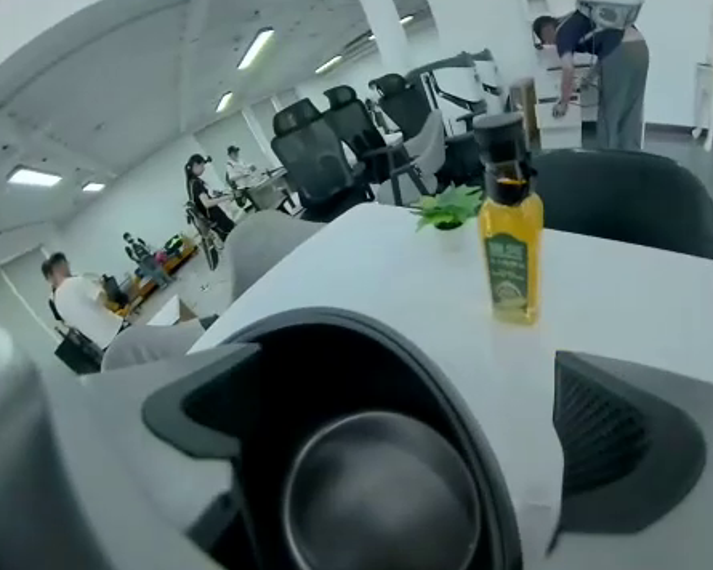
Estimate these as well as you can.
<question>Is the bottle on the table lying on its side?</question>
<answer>No, the bottle is standing upright.</answer>
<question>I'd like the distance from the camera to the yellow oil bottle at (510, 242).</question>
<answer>around 0.16 m</answer>
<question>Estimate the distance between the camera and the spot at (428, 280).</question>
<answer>around 0.35 m</answer>
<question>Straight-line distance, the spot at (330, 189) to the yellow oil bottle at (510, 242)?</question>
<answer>around 1.70 m</answer>
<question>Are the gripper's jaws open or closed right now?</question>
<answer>The gripper is open, with its two jaws spread apart.</answer>
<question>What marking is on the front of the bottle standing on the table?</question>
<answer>A green label with pale lettering</answer>
